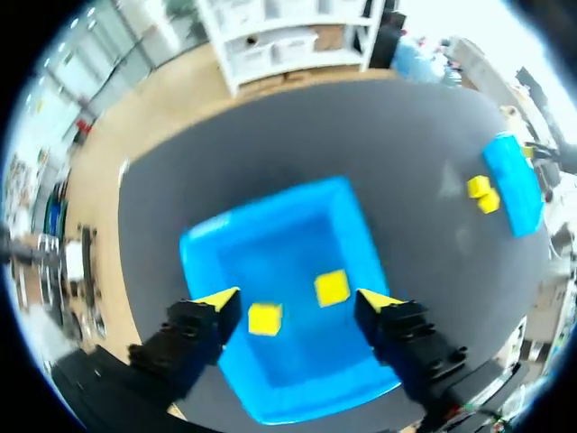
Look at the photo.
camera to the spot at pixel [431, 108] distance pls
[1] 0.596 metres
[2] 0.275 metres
2
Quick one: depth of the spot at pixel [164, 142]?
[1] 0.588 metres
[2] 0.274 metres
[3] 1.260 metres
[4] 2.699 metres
2
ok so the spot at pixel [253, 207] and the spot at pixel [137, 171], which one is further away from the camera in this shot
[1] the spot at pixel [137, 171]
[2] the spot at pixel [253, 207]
1
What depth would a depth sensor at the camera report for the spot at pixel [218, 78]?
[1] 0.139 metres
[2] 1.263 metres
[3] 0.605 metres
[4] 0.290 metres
2
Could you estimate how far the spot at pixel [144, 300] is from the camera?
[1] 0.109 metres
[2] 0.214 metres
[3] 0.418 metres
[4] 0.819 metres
2
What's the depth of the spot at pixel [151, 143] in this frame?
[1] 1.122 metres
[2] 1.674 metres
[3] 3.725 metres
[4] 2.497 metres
1
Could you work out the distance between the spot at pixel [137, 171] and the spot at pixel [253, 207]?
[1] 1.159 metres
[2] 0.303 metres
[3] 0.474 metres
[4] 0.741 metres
2
